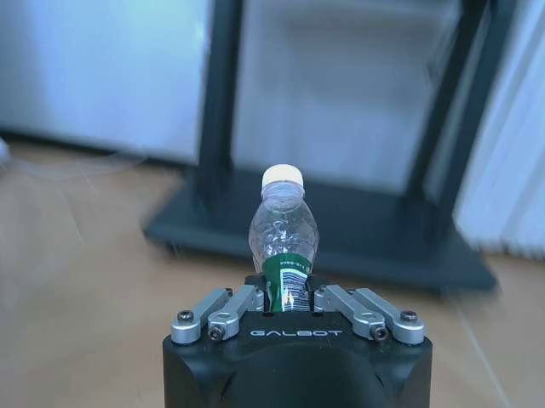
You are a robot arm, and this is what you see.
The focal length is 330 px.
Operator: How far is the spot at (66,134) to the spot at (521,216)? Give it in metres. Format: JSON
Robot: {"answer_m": 1.289}
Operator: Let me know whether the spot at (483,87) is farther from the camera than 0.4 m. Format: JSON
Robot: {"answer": true}
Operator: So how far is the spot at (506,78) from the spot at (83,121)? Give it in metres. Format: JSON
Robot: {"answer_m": 1.112}
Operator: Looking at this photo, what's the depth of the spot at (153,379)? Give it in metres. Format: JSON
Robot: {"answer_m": 0.437}
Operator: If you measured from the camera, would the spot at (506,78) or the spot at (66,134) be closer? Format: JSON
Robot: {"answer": "spot at (506,78)"}
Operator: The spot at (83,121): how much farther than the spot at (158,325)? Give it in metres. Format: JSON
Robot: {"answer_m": 0.492}
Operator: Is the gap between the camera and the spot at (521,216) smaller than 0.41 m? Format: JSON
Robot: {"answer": false}
